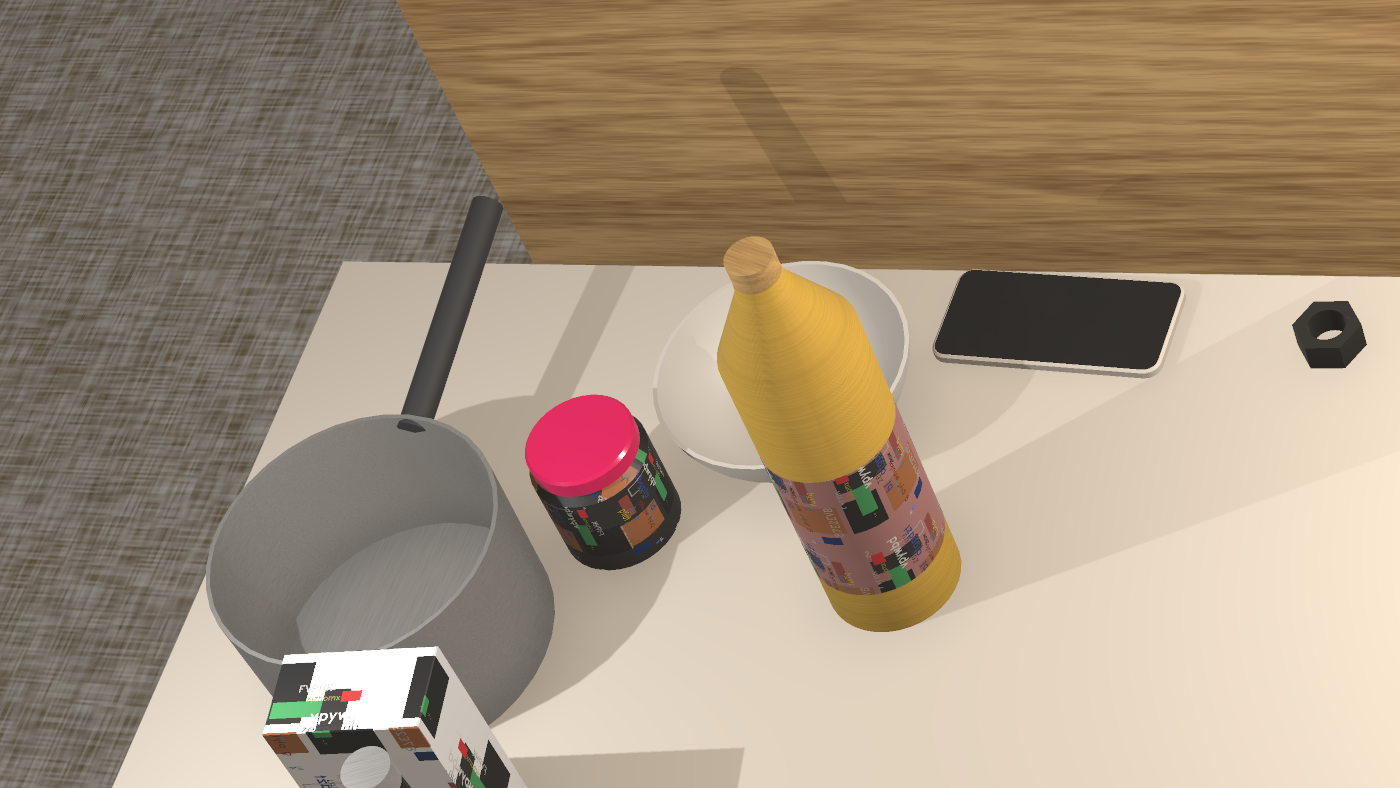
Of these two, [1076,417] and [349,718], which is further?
[1076,417]

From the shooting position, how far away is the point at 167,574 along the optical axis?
3612 millimetres

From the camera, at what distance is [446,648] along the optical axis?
7.215 feet

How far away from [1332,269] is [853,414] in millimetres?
669

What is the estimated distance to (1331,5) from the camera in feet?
7.83

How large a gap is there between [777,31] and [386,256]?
130.8 centimetres

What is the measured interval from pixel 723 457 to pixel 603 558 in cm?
10.5

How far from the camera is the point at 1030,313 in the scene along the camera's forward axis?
2.33 metres

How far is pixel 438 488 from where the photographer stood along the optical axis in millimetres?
2350

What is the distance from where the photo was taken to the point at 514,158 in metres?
2.78

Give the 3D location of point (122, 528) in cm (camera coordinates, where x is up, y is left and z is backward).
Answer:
(-14.0, 60.2, -367.4)

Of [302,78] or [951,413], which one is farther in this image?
[302,78]

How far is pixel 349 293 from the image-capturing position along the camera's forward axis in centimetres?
255.9

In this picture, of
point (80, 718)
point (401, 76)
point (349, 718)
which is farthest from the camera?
point (401, 76)

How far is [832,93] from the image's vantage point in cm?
260.9

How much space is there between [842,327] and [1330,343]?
0.36 m

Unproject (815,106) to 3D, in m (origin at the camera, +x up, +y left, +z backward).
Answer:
(0.214, -0.086, -2.627)
